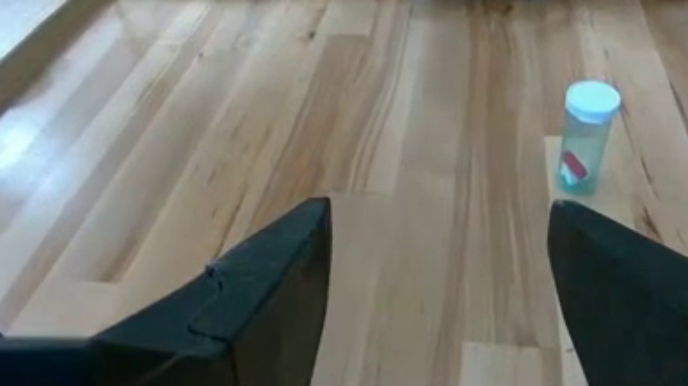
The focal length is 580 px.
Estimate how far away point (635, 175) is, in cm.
33.2
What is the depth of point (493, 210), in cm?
31.9
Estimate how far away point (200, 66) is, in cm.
44.6
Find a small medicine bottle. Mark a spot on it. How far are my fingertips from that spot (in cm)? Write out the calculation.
Where the fingertips would meet: pixel (452, 228), depth: about 11.0 cm
Small medicine bottle: pixel (591, 96), depth: about 29.2 cm
Forward = object depth - fingertip depth = 29.2 - 11.0 = 18.2 cm
Right of the fingertips: about 8.7 cm
Down from the fingertips: about -3.5 cm
Total distance = sqrt(forward^2 + right^2 + down^2) = sqrt(18.2^2 + 8.7^2 + (-3.5)^2) = 20.5 cm
